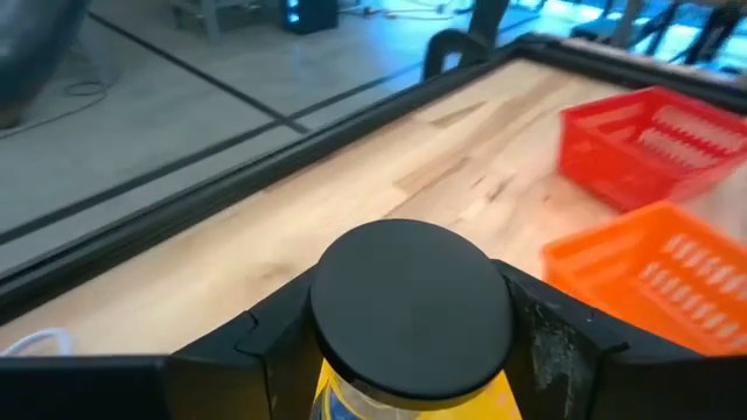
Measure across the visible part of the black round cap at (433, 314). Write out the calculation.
True size ≈ 4.2 cm
Edge pixels: (313, 314), (511, 314)
Size in pixels = 511 - 313 = 198 px
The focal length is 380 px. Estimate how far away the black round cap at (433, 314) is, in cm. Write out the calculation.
Distance from the camera = focal length × true size / size in pixels = 380 × 4.2 / 198 = 8.1 cm
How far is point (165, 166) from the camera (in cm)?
185.2
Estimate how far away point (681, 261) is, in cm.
22.6
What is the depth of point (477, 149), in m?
0.39
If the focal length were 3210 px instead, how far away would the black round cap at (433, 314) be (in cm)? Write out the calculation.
Distance from the camera = focal length × true size / size in pixels = 3210 × 4.2 / 198 = 68.1 cm
